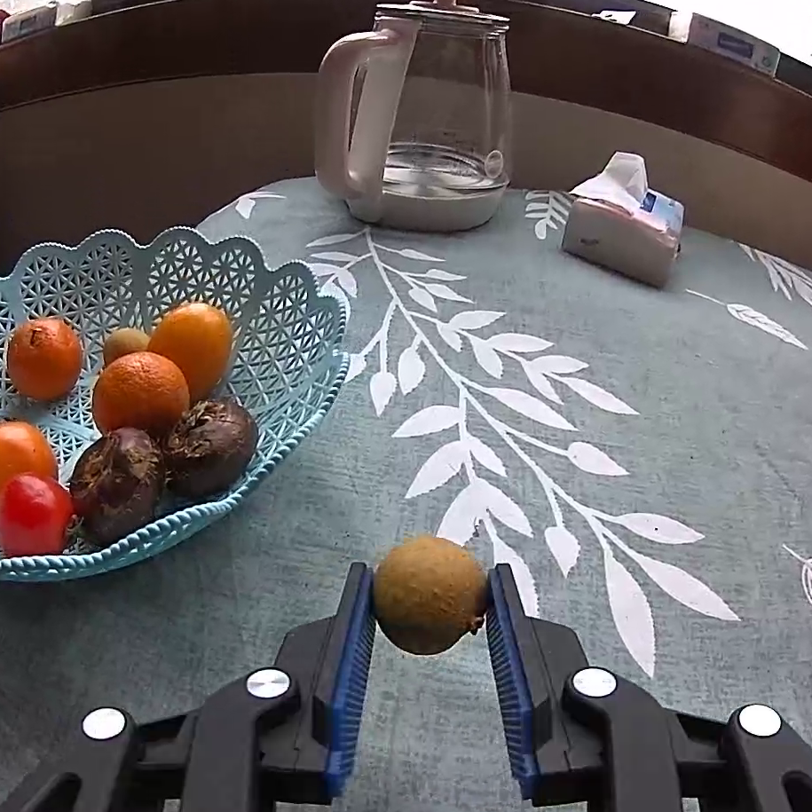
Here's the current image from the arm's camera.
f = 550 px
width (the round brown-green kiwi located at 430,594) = 2 cm.
